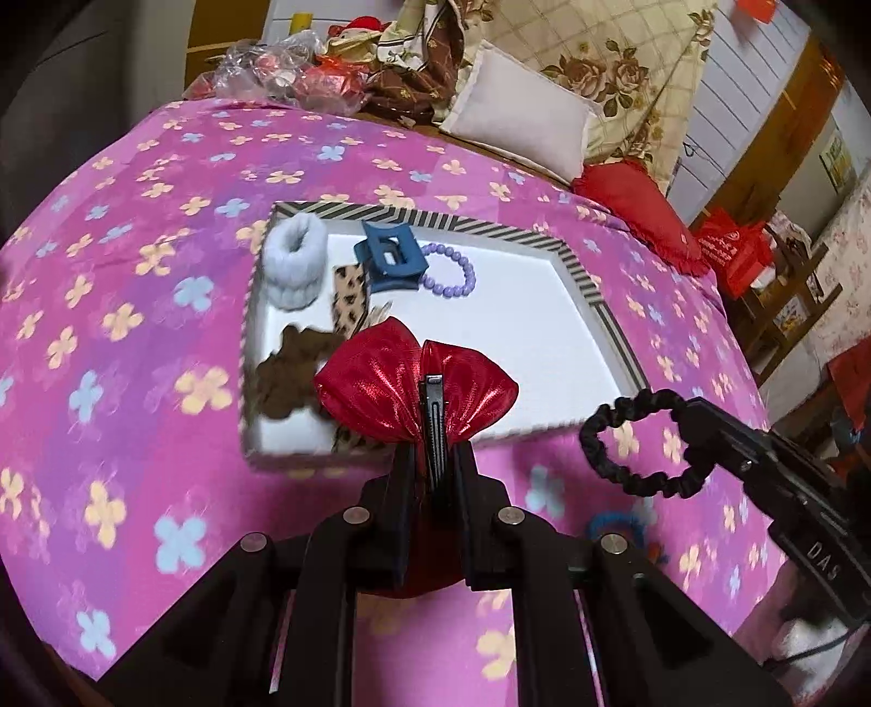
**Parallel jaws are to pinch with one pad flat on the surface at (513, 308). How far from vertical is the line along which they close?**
around 0 deg

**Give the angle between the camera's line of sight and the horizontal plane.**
around 51 deg

